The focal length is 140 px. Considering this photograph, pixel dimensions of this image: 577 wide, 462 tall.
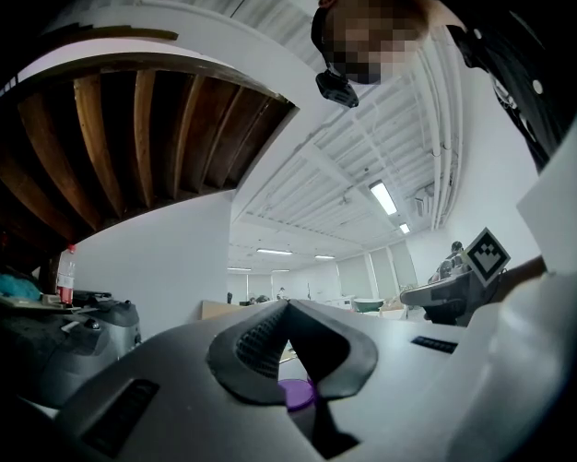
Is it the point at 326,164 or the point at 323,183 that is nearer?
the point at 326,164

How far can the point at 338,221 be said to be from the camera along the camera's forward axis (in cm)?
318.6

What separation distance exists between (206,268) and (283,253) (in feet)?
9.625

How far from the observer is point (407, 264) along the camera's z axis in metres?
4.010

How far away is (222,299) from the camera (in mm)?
1287

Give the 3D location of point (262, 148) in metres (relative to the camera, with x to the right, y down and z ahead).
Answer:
(-0.266, -0.837, 1.282)

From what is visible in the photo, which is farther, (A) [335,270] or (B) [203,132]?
(A) [335,270]

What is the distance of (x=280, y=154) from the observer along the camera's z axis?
1.225 metres

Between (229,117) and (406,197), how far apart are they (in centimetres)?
330.7

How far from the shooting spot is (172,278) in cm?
100.9

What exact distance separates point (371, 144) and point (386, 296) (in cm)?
531.7

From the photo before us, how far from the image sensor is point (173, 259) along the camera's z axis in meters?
1.065

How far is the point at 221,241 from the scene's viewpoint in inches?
59.14

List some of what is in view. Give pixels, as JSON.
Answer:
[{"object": "purple disc", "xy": [297, 394]}]

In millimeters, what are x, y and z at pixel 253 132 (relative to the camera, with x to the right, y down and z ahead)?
(-328, -920, 1114)

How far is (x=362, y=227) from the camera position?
11.578ft

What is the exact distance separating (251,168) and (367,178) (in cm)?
152.5

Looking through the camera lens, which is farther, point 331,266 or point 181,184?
point 331,266
